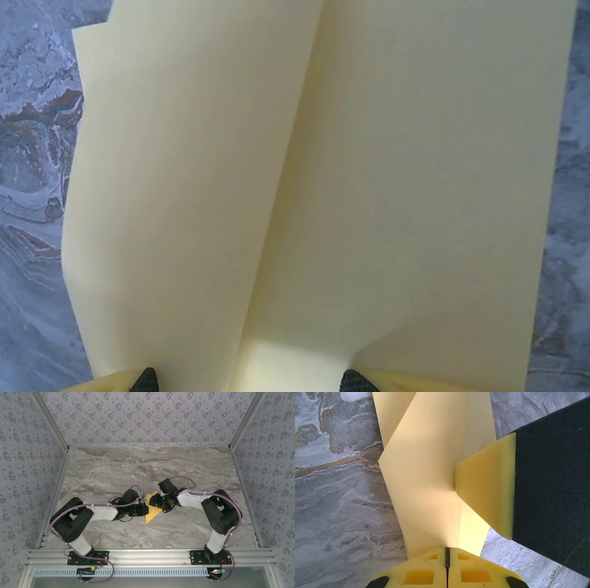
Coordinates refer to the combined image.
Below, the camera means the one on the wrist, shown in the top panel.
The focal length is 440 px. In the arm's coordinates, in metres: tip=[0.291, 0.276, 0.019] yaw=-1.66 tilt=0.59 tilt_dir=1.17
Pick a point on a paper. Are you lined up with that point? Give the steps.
Paper: pixel (417, 177)
Going straight down, the gripper lands at: (277, 364)
Gap right in the image ≈ 0.028 m
Gap up in the image ≈ 0.047 m
Image right, in the arm's axes = (cos(yaw), sin(yaw)) = (cos(-1.66), sin(-1.66)) = (-0.089, -0.996)
Image up, in the arm's axes = (-sin(yaw), cos(yaw)) = (0.996, -0.089)
Move = gap right × image right + gap up × image up = 0.028 × (-0.089, -0.996) + 0.047 × (0.996, -0.089) = (0.044, -0.032) m
New position = tip + move = (0.291, 0.276) + (0.044, -0.032) = (0.335, 0.244) m
Distance to move = √(0.044² + (-0.032)²) = 0.054 m
Lined up (within 0.02 m)? 0.054 ≥ 0.02, so no
